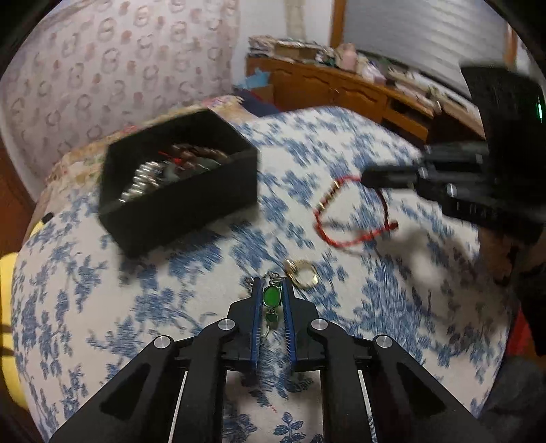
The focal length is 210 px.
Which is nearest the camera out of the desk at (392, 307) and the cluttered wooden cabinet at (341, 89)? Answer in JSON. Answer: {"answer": "desk"}
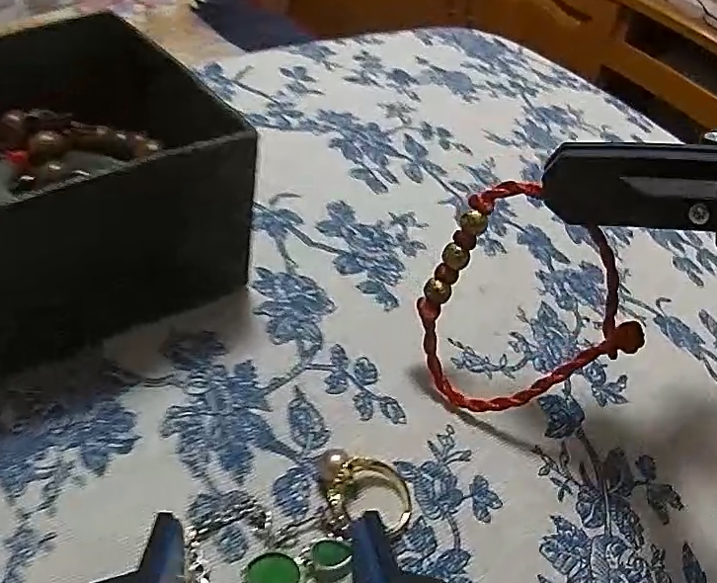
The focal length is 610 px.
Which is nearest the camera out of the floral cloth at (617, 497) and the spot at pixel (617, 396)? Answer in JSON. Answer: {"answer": "floral cloth at (617, 497)"}
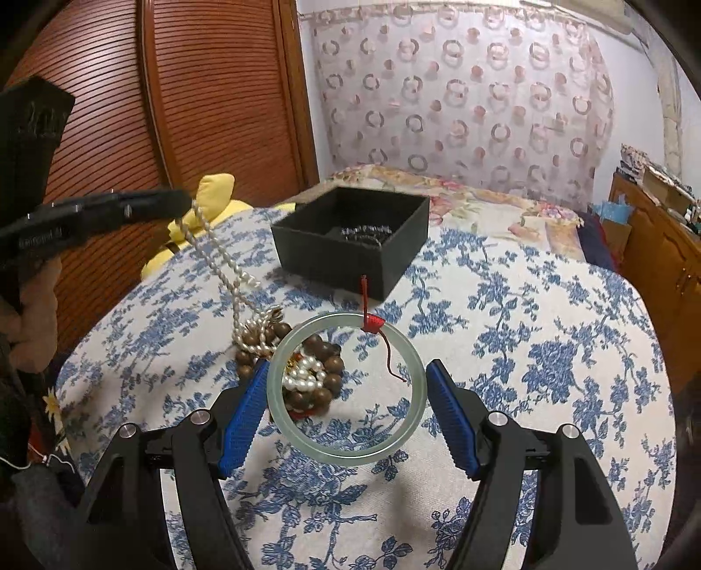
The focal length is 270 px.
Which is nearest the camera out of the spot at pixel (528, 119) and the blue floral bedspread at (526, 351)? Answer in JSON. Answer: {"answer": "blue floral bedspread at (526, 351)"}
